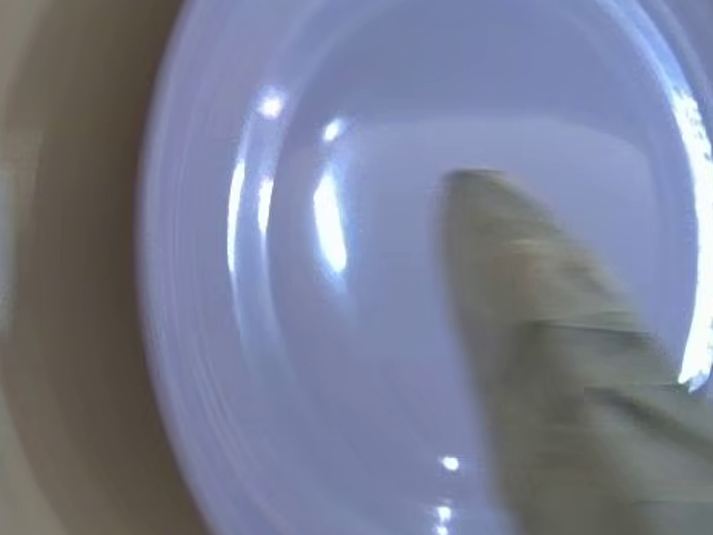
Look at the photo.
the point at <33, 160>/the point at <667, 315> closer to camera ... the point at <33, 160>
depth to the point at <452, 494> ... 9.4 inches
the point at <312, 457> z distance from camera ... 8.5 inches
